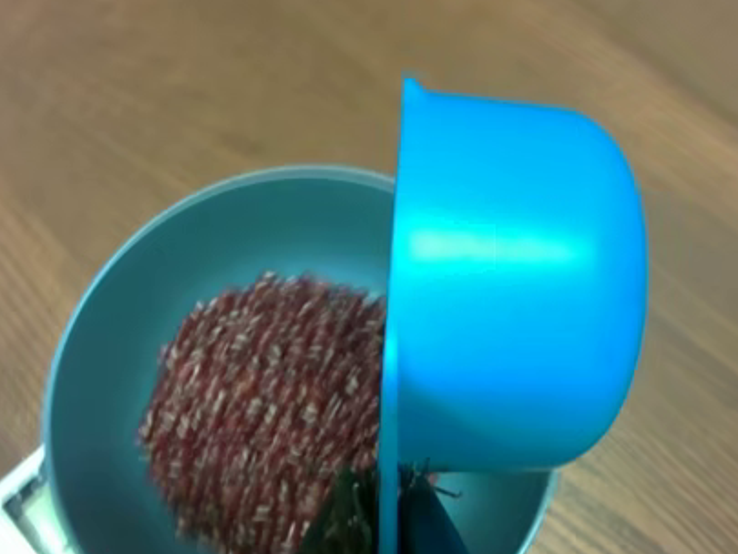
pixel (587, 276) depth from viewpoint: 96 millimeters
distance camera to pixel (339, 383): 238 millimeters
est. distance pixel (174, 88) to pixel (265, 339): 196 millimeters
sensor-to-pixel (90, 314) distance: 203 millimeters
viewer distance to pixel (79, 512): 181 millimeters
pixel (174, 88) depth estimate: 361 millimeters
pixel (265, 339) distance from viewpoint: 245 millimeters
